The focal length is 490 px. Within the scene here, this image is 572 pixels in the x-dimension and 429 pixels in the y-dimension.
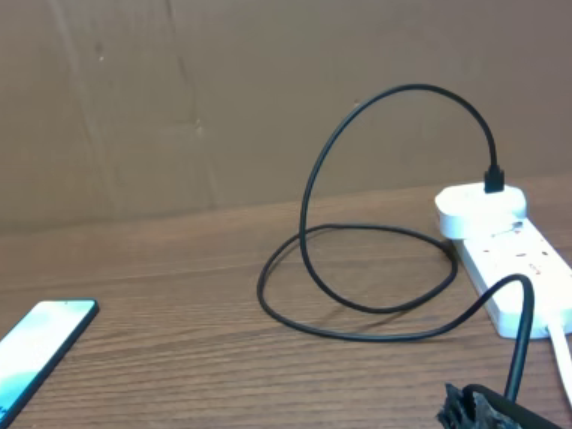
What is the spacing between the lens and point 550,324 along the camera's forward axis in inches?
13.63

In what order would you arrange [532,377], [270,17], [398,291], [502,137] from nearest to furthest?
[532,377] → [398,291] → [270,17] → [502,137]

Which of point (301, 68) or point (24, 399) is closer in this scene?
point (24, 399)

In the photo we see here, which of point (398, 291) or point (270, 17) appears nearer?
point (398, 291)

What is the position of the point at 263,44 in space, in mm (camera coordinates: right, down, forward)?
(-27, -193, 560)

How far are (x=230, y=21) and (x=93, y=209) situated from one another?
0.32 m

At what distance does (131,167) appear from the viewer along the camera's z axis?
0.64 m

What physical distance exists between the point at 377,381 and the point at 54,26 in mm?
535

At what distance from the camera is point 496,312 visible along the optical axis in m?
0.37

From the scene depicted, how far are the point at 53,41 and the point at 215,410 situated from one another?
0.49m

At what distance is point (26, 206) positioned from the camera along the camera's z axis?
684mm

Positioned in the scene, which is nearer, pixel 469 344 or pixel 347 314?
pixel 469 344

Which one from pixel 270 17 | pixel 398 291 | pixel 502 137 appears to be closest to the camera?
pixel 398 291

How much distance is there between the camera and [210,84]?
58.4cm

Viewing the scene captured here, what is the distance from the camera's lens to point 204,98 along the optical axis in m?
0.59

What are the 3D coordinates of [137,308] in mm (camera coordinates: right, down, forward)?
(-145, 91, 458)

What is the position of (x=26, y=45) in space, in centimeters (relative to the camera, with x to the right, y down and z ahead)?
(-32.6, -21.3, 57.8)

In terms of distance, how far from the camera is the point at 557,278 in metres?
0.37

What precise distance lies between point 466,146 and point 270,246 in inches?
10.17

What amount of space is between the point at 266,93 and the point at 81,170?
279 mm

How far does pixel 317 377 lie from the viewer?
13.67 inches

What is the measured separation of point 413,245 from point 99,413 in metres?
0.32

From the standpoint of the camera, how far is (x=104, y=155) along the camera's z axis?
2.082 feet
